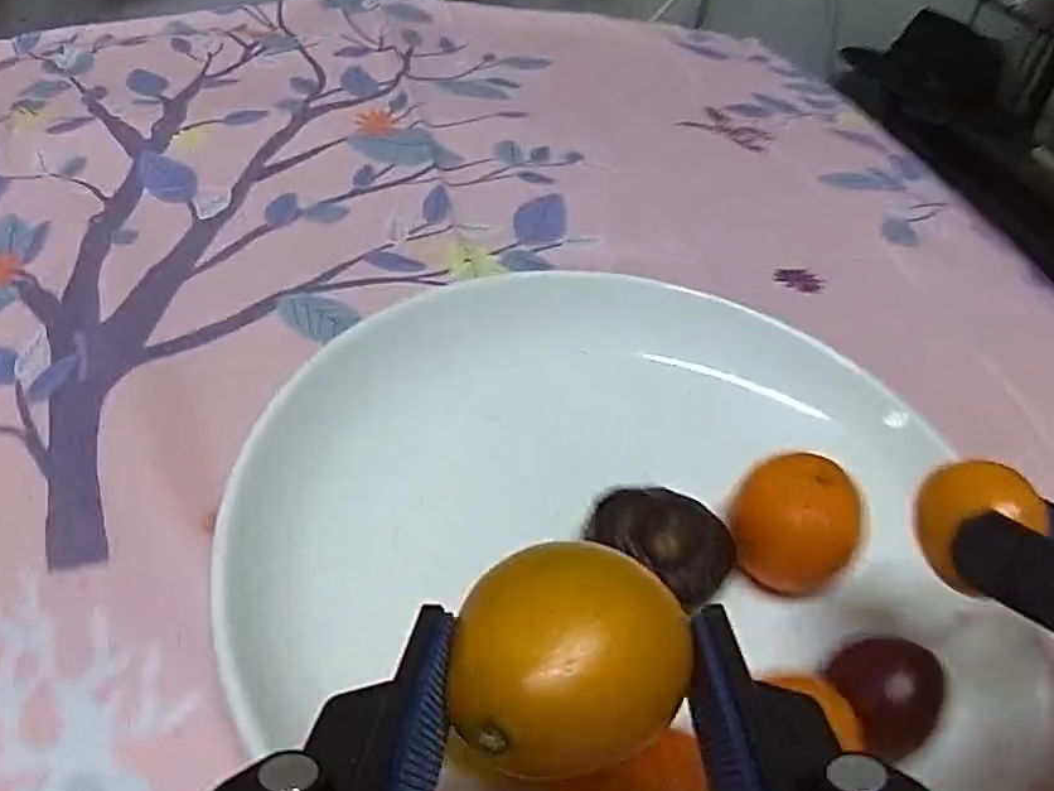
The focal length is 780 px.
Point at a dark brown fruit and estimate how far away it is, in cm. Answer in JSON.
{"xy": [663, 539], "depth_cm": 22.2}
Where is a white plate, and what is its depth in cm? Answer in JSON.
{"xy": [455, 416], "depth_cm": 26.2}
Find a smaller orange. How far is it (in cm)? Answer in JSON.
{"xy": [966, 498], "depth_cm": 17.5}
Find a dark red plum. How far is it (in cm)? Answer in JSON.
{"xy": [890, 697], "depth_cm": 18.4}
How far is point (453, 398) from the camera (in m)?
0.265
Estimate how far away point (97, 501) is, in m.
0.217
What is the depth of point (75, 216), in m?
0.313
